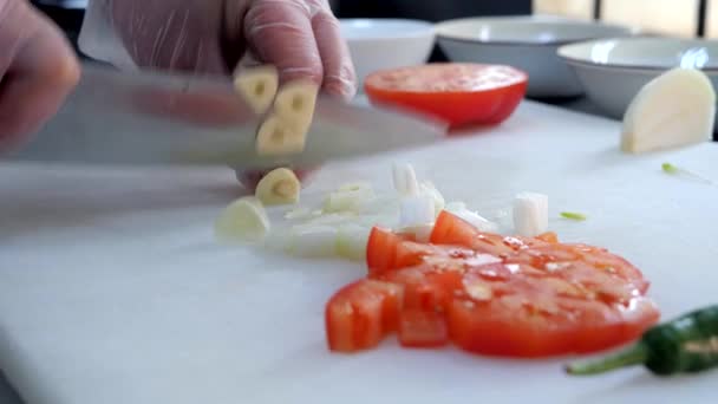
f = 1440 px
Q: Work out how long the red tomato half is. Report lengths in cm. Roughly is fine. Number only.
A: 8
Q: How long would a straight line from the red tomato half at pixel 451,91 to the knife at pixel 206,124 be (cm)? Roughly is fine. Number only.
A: 16
